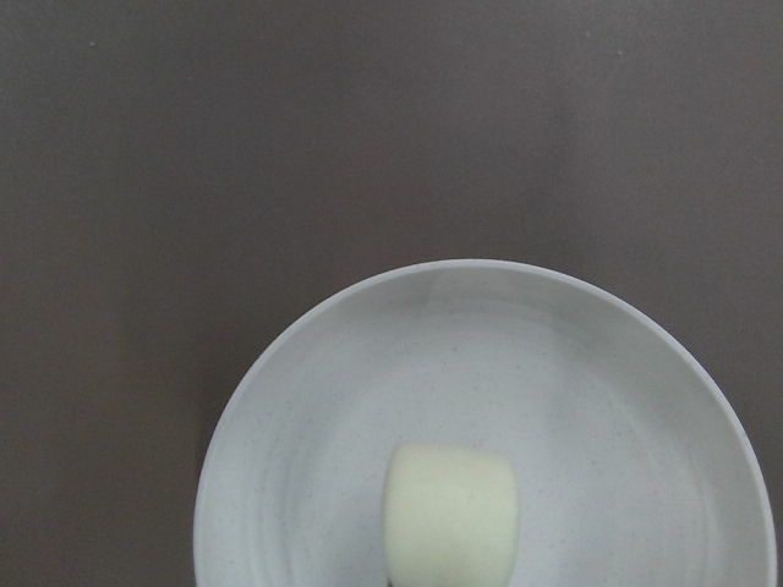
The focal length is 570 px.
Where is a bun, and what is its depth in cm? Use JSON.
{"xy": [449, 511], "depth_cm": 14.7}
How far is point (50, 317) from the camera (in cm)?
23.5
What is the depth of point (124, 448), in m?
0.230
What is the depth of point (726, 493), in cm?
19.2
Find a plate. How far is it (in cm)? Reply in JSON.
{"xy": [305, 416], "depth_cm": 21.0}
